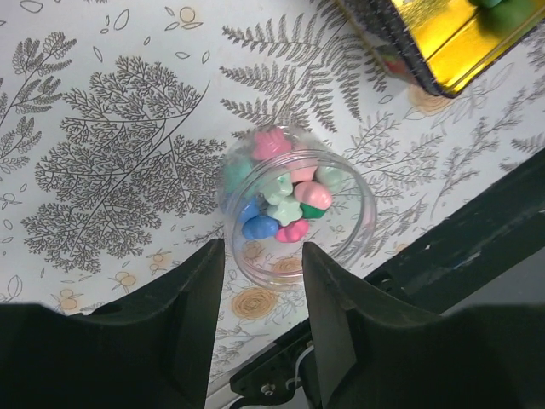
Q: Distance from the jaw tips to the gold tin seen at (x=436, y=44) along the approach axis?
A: Around 0.119 m to go.
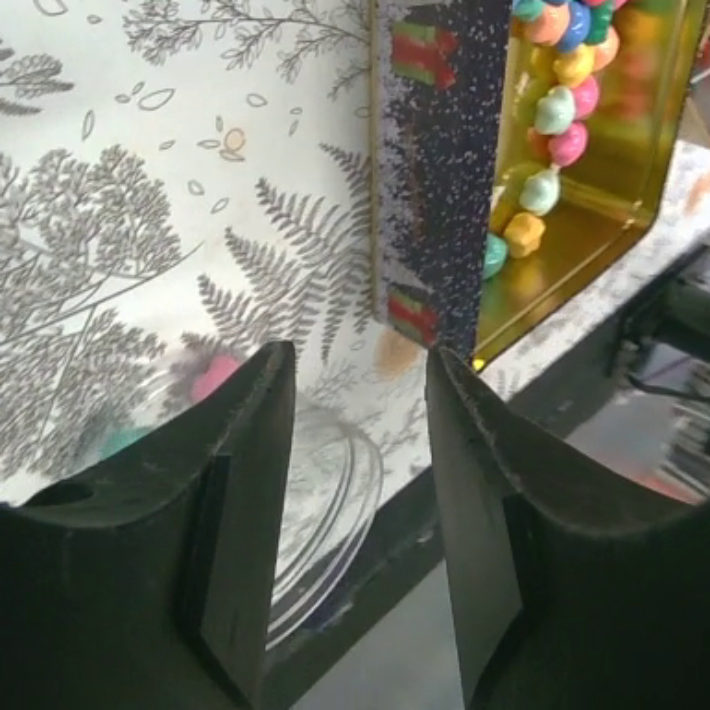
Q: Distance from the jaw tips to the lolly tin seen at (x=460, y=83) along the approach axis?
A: Around 0.113 m to go.
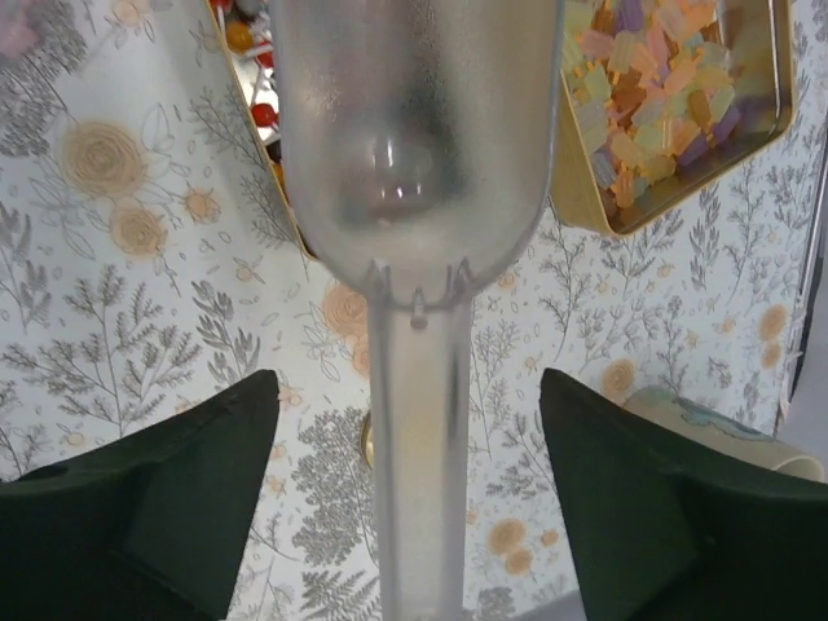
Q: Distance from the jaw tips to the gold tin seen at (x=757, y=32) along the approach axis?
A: Around 0.319 m to go.
